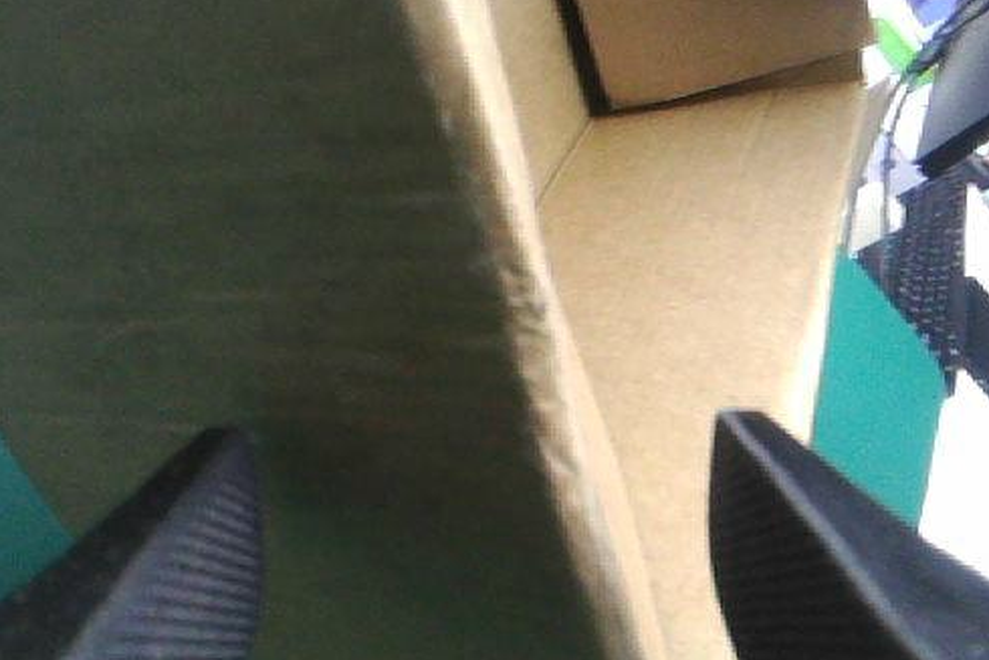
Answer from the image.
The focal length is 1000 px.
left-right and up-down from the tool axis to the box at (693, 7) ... Right 73 millimetres, then up 24 millimetres.
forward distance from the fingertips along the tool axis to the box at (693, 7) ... 230 millimetres.
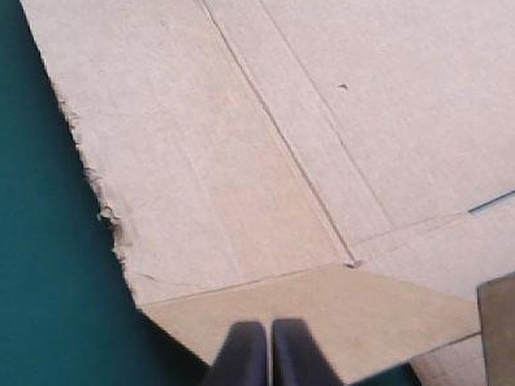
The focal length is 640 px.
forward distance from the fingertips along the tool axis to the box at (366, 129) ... 211 millimetres.
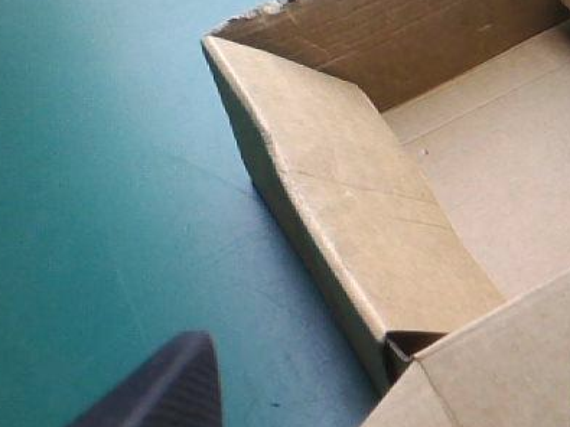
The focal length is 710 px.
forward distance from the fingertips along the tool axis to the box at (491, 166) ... 286 millimetres.
